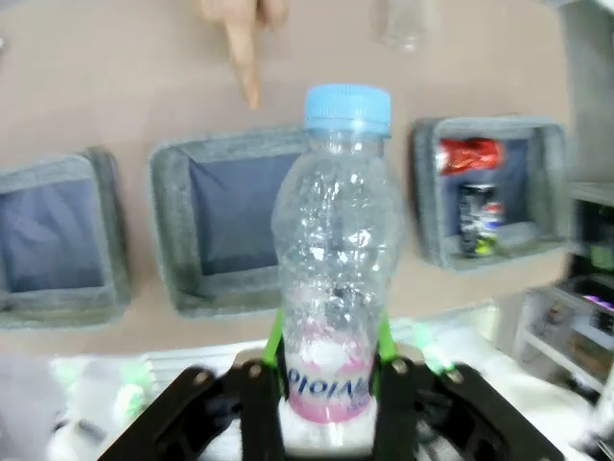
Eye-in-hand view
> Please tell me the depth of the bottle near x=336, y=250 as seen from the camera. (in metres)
~0.106 metres
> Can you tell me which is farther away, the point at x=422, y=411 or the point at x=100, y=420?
the point at x=100, y=420
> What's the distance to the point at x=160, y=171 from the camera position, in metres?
~0.398 metres
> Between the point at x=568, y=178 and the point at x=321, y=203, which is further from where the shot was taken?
the point at x=568, y=178
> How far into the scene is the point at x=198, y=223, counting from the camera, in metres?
~0.456 metres
